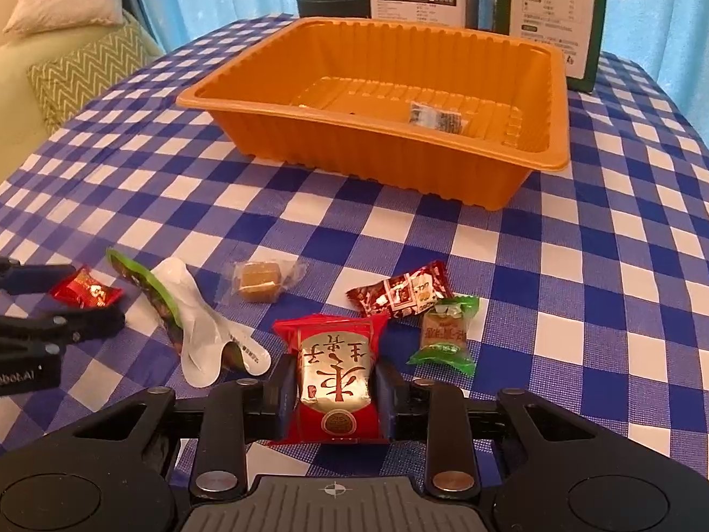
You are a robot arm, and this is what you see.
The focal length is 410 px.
true length of the red foil candy near 411,293 (inches)	1.8
object width the red foil candy near 411,293 (inches)	0.8
the packet near 447,319 ↔ the red foil candy near 411,293 distance (inches)	0.9
